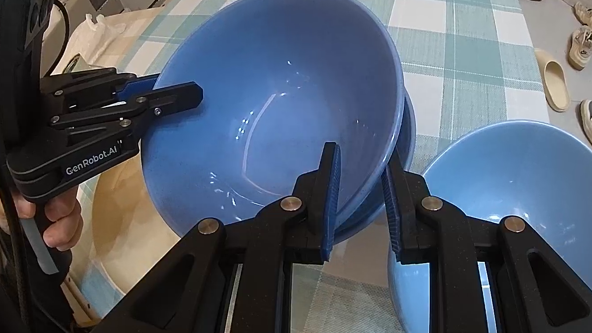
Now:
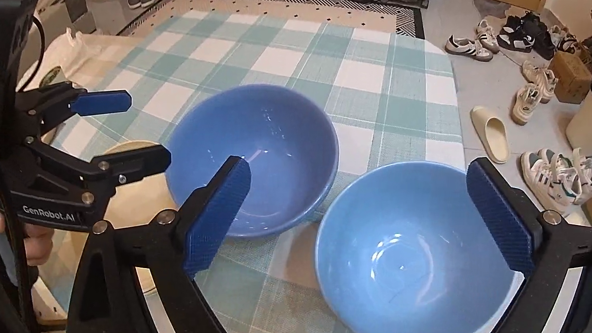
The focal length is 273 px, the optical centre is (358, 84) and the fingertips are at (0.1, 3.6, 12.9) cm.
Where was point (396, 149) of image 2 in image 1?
[472, 101]
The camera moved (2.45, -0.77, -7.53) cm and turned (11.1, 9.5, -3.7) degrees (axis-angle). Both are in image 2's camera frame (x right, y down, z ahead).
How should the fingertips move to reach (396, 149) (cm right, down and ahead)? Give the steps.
In image 1: (472, 101)
Lens distortion: too large to triangulate
Depth by eye ≈ 38.3 cm
Right of the camera ≈ 5.5 cm
Down from the camera ≈ 9.3 cm
Offset = (right, down, depth) - fingertips = (5.5, 9.3, 38.3) - (0.1, 3.6, 12.9) = (5.4, 5.7, 25.4) cm
Is that point where the fingertips would close? no
